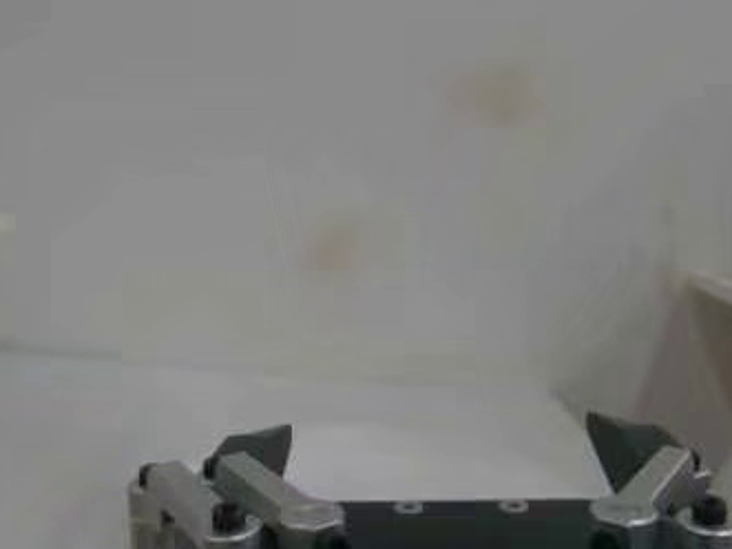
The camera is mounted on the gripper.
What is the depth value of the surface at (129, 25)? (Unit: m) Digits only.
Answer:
0.696
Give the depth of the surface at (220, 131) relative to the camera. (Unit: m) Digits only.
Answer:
0.718
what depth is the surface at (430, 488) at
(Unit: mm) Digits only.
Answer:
540
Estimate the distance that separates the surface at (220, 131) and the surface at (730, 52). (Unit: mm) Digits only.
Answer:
535
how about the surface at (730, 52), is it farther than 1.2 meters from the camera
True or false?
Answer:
False.
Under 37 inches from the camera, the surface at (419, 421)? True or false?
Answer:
True.
